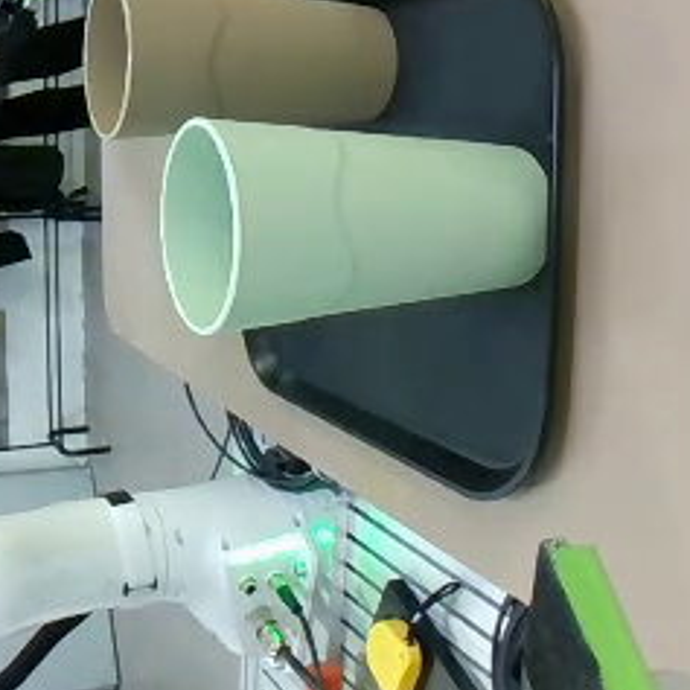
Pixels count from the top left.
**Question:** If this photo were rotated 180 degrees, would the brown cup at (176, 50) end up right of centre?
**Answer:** yes

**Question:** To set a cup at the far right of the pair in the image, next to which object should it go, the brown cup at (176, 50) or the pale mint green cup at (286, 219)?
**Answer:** the pale mint green cup

